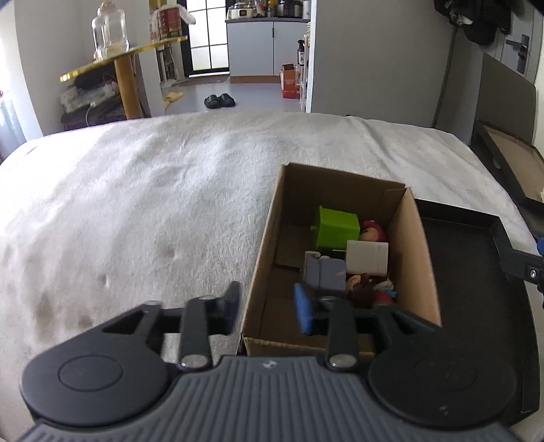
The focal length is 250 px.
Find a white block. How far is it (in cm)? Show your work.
Location: (367, 257)
Endpoints: (365, 274), (367, 241)
Span in the image = sqrt((367 - 365)^2 + (274 - 241)^2) = 33 px
Real span ≈ 3.2 cm
Distance from the camera = focal length * real span / span in the image = 250 * 3.2 / 33 = 24.2 cm
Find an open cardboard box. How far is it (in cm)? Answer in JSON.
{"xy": [262, 252], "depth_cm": 18.2}
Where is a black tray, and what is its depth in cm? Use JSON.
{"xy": [469, 272], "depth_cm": 26.3}
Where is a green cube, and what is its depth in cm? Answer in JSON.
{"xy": [335, 228], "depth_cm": 25.0}
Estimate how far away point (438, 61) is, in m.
1.02
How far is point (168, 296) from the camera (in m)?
0.25
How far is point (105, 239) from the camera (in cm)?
31.1
